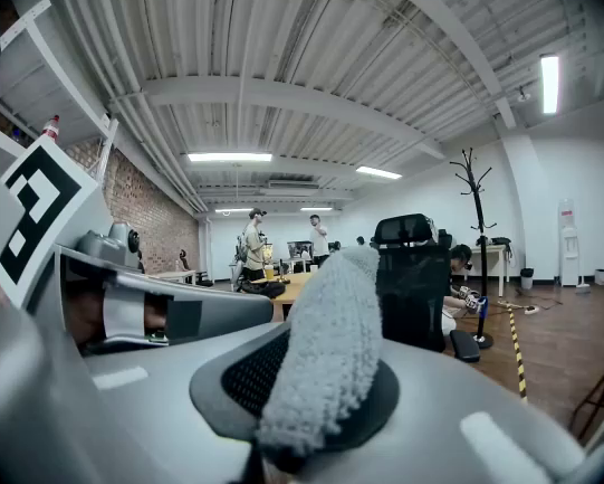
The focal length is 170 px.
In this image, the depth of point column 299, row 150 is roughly 302 cm.
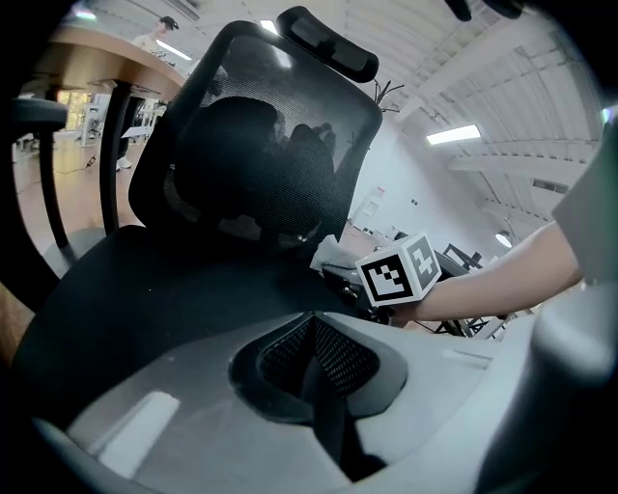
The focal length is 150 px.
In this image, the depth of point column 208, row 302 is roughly 15 cm.
